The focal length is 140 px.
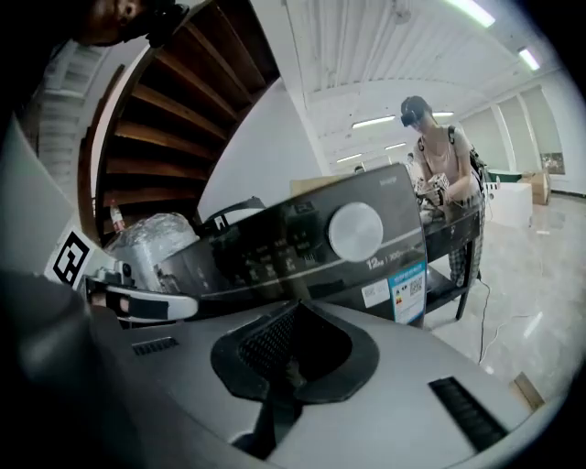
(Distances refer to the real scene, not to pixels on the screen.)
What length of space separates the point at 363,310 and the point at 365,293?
0.102 ft

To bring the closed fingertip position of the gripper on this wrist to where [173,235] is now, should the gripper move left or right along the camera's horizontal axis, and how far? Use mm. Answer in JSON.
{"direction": "left", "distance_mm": 656}

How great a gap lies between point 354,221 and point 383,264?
76 mm

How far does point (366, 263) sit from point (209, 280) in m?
0.243

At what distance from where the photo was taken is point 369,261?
0.163m

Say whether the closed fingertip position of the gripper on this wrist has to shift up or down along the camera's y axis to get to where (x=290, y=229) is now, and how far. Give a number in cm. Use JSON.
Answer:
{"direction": "up", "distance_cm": 5.9}

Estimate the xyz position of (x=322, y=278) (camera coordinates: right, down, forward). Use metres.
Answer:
(0.031, 0.057, 0.173)

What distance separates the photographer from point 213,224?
112.4 cm

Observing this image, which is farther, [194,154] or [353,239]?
[194,154]

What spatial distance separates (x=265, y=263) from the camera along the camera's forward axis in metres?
0.180

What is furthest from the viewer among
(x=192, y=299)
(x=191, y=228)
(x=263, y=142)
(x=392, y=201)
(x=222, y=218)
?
(x=263, y=142)

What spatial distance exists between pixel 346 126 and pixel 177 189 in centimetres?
396.6

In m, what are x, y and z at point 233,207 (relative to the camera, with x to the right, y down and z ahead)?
(-0.575, -0.232, 1.128)

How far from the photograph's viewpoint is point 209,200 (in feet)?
5.288

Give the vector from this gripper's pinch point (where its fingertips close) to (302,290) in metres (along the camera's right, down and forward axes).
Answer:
(0.012, 0.024, 0.073)

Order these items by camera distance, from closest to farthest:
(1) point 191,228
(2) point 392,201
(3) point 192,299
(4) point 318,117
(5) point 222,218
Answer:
(3) point 192,299 → (2) point 392,201 → (1) point 191,228 → (5) point 222,218 → (4) point 318,117

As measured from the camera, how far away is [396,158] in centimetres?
467.1

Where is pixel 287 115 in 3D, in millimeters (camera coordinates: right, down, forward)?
(-140, -1385, 1328)

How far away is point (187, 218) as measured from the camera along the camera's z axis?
1.611 meters

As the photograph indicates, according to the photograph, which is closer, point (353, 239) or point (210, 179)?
point (353, 239)

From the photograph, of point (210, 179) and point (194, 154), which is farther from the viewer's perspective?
point (210, 179)

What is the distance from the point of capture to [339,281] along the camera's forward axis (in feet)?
0.564

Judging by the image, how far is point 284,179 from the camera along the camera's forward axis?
5.036ft

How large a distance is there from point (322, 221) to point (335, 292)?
0.321ft

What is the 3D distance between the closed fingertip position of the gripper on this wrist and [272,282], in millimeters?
84

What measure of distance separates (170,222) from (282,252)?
2.641ft

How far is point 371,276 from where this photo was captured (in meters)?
0.166
